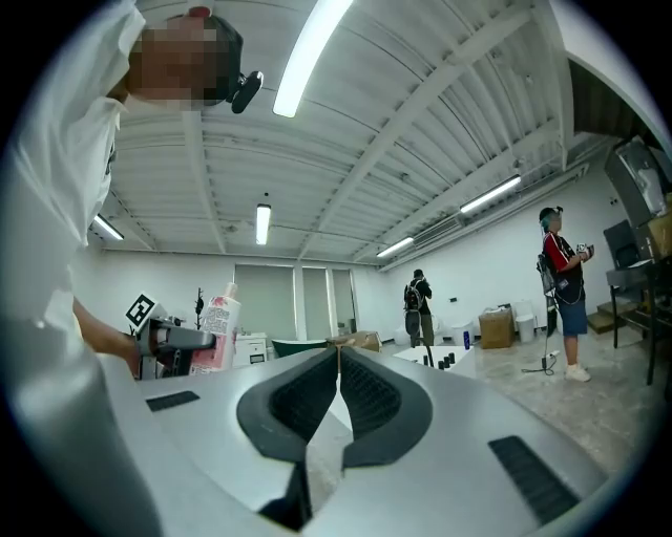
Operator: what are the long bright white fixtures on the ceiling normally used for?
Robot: lighting the room
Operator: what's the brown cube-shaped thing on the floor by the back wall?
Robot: It's a cardboard box.
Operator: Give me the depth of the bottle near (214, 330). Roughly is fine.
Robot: approx. 0.2 m
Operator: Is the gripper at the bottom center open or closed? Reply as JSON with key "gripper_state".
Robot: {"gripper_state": "closed"}
